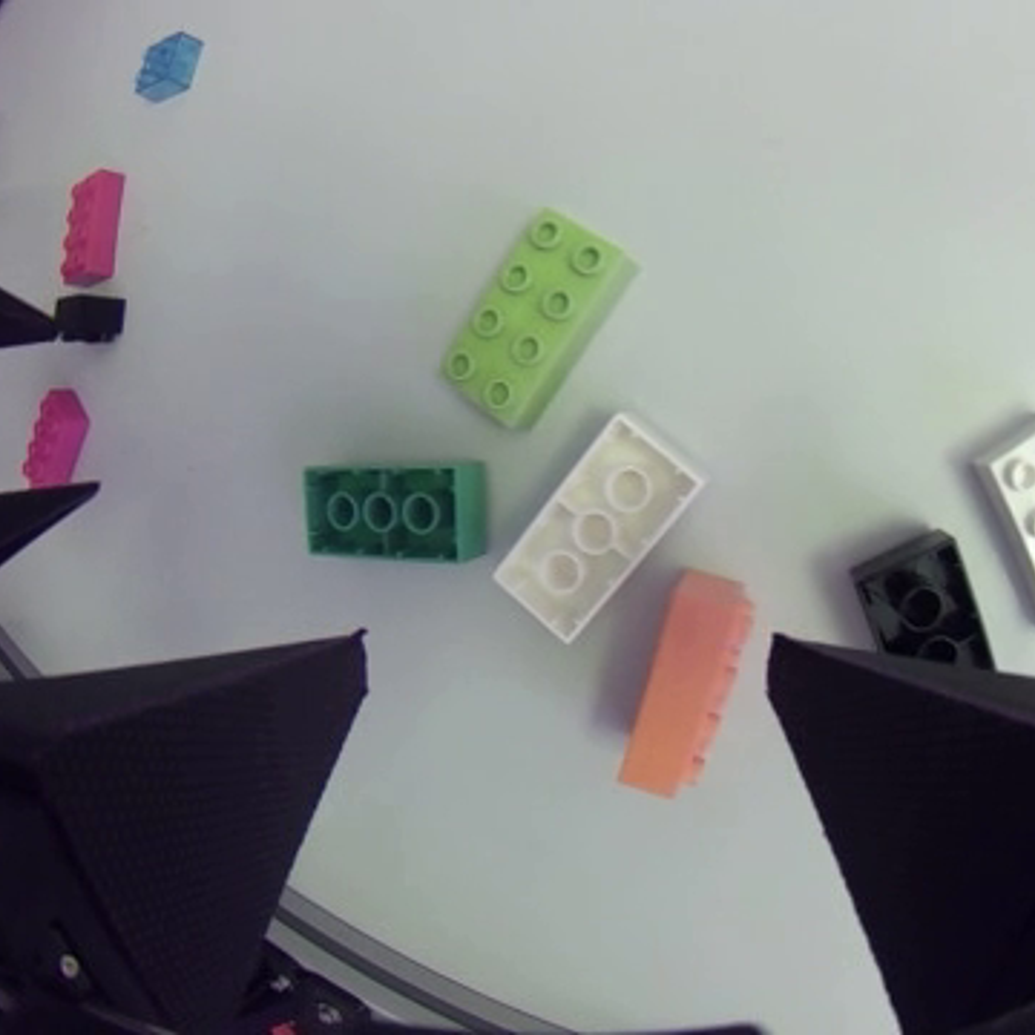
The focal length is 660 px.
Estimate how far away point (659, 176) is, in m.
0.193
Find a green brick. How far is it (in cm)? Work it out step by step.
Pixel: (564, 271)
Edge pixels: (478, 404), (591, 235)
Apparent size = sqrt((591 - 478)^2 + (404 - 235)^2) = 203 px
Actual size: about 6.0 cm
Depth = focal length * actual size / apparent size = 660 * 6.0 / 203 = 19.5 cm
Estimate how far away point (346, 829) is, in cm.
25.7
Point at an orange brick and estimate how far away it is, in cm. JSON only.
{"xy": [711, 608], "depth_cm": 17.0}
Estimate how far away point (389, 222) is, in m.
0.225
